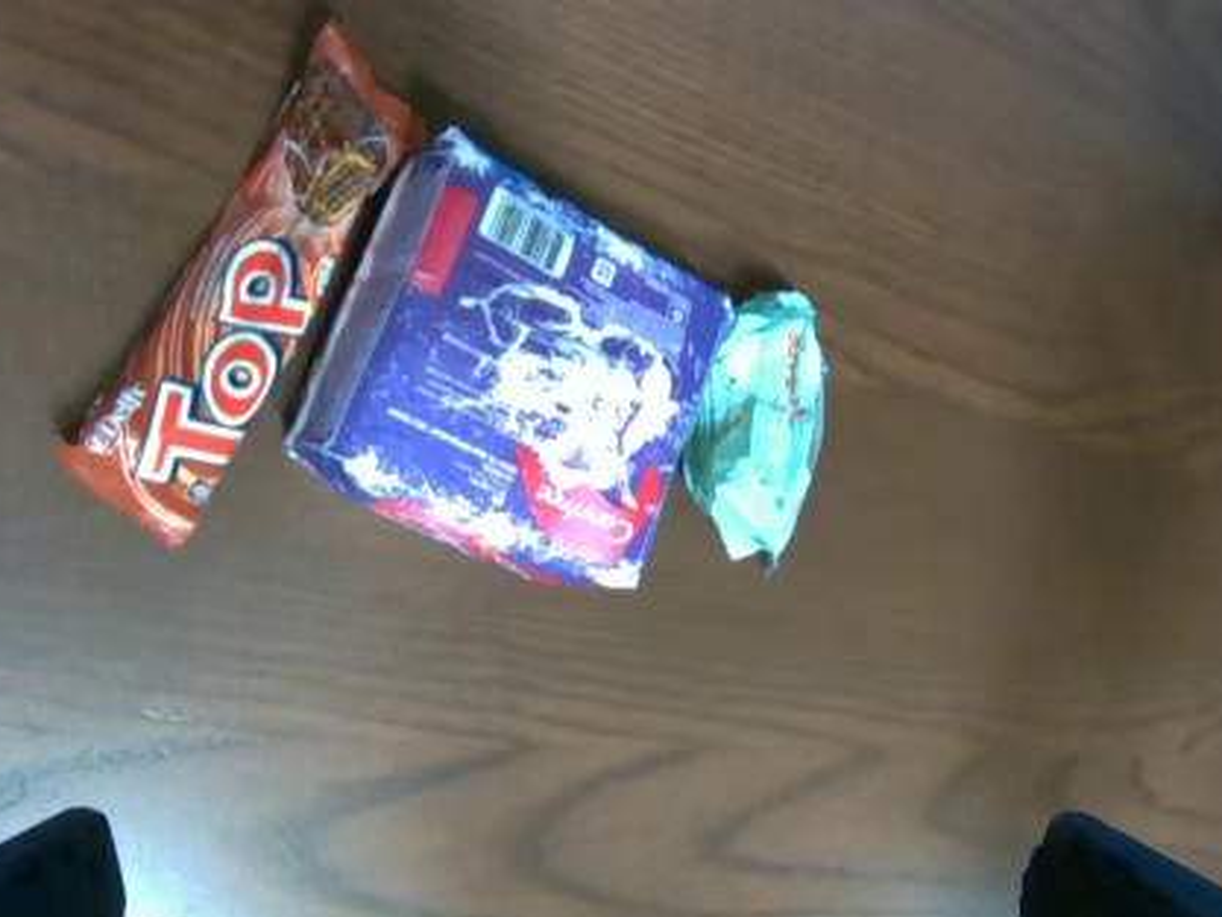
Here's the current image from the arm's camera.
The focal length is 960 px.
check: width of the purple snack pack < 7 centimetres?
Nope

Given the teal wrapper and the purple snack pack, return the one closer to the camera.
purple snack pack

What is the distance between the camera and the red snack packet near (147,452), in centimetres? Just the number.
30.2

